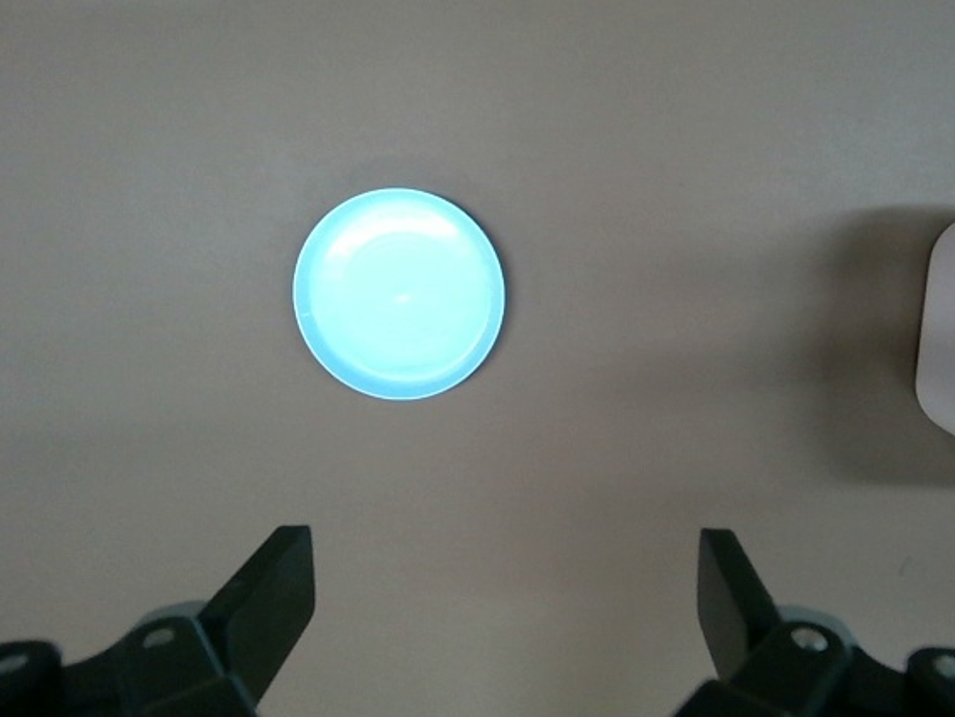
Which direction and how far sideways to align the fingertips with the light blue plate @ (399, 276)?
4.8 inches left
From the wrist camera's point of view, how high or low is the light blue plate relative to the gripper's aim?
2.5 inches up
Depth to the light blue plate, please.
approximately 23.0 inches
